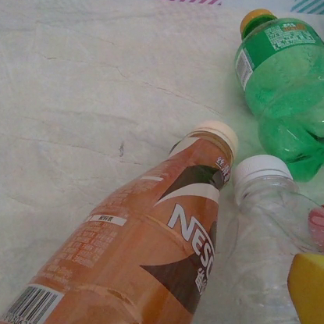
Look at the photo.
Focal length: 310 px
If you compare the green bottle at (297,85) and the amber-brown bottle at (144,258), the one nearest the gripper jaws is the amber-brown bottle.
